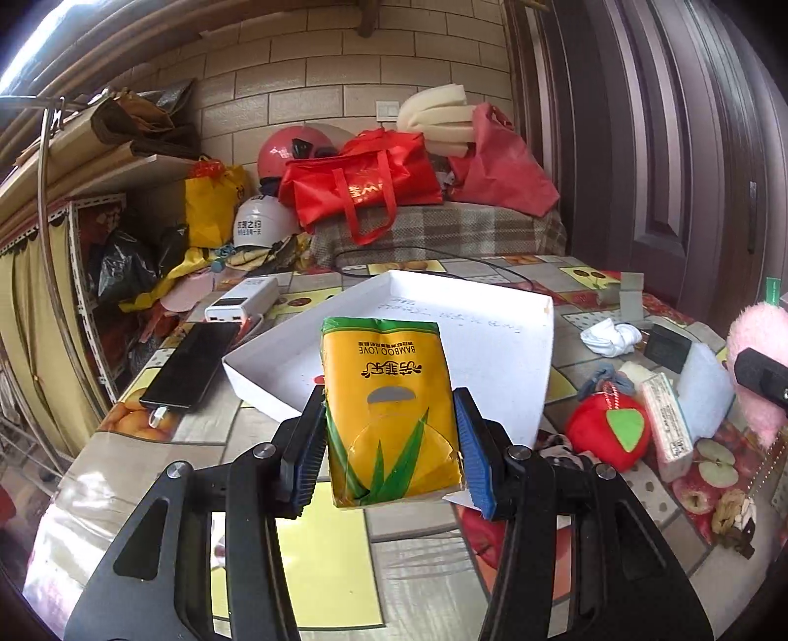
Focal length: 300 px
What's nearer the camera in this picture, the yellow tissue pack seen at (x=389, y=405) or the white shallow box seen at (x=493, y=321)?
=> yellow tissue pack
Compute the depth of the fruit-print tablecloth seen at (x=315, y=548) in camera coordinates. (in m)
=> 0.134
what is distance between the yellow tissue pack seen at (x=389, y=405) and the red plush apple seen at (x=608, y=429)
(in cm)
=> 15.8
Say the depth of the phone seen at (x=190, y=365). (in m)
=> 0.273
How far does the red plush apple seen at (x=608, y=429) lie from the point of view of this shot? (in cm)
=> 15.2
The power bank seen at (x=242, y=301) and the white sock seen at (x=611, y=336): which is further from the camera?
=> power bank
